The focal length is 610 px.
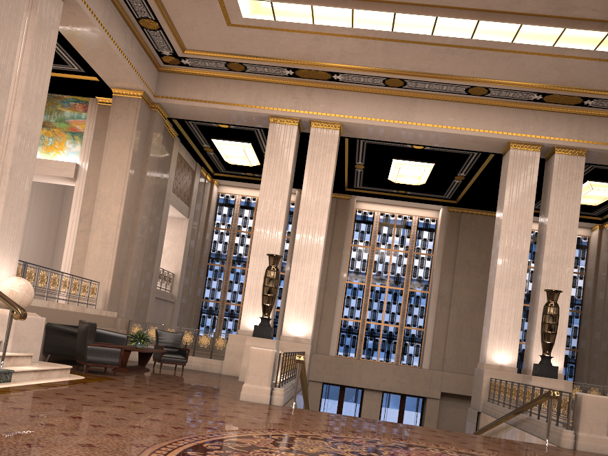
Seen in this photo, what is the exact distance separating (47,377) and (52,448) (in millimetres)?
4501

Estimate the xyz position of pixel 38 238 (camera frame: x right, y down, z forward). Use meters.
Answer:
(-9.38, 0.38, 21.42)

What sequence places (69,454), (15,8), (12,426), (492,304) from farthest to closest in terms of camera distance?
1. (492,304)
2. (15,8)
3. (12,426)
4. (69,454)

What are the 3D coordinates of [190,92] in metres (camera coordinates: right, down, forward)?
(-2.79, -3.28, 15.33)

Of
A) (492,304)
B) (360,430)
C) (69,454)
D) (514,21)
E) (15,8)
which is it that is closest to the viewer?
(69,454)

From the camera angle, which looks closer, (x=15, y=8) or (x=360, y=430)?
(x=360, y=430)

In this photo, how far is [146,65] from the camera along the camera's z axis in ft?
48.1

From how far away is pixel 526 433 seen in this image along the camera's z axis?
32.4 ft

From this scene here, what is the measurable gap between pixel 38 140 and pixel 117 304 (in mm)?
5237

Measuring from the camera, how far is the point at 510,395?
1159cm

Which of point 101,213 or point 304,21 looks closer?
point 304,21

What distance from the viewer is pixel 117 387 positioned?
8226 mm

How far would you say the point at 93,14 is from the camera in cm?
1177

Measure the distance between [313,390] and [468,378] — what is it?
5.18 m

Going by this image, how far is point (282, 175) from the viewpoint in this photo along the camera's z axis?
14.9 m

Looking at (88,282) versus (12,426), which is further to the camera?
(88,282)

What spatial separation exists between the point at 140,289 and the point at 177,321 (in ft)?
13.7

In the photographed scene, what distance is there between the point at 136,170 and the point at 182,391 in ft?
24.6

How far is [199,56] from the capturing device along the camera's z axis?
14.6 meters

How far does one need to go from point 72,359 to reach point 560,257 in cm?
1099

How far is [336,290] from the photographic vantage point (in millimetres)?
21014

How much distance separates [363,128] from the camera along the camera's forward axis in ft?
49.8

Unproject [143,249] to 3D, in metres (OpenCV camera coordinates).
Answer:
(-4.08, 0.56, 15.42)
